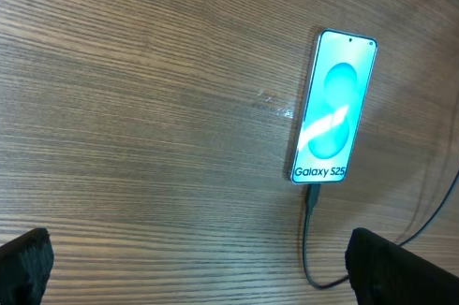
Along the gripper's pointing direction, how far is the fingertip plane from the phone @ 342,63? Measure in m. 0.209
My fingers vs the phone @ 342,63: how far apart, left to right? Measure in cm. 12.9 to the right
